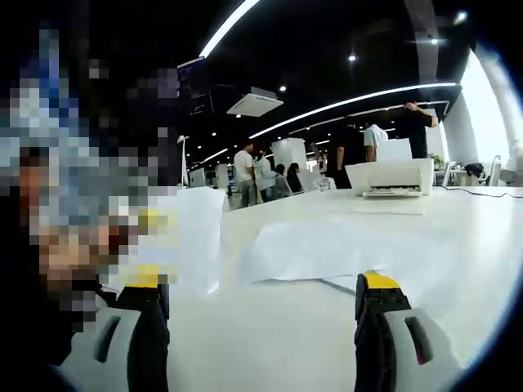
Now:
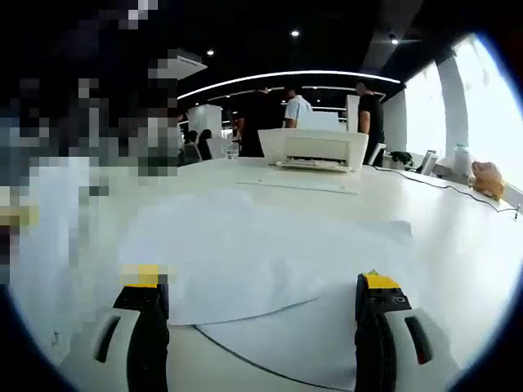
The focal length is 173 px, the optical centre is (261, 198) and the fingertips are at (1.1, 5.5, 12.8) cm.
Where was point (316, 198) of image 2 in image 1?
[393, 220]
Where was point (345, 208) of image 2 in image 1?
[413, 225]
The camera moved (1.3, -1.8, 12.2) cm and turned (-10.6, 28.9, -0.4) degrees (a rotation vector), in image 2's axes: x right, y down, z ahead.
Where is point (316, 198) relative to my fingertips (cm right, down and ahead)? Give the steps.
Match in image 1: (393, 220)
Lens distortion: too large to triangulate
Depth by eye ~ 30.5 cm
Right of the camera ~ 10.0 cm
Down from the camera ~ -0.2 cm
From the fingertips = (right, down, depth) - fingertips = (10.0, -0.2, 30.5) - (1.1, 5.5, 12.8) = (8.9, -5.7, 17.7) cm
If I closed now, would that point be between the fingertips? no
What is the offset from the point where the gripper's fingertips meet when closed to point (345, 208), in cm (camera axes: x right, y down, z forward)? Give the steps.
Match in image 1: (413, 225)
Lens distortion: too large to triangulate
Depth by eye ~ 25.2 cm
Right of the camera ~ 13.3 cm
Down from the camera ~ 1.6 cm
From the fingertips = (right, down, depth) - fingertips = (13.3, 1.6, 25.2) - (1.1, 5.5, 12.8) = (12.2, -3.9, 12.4) cm
If I closed now, would that point be between the fingertips? no
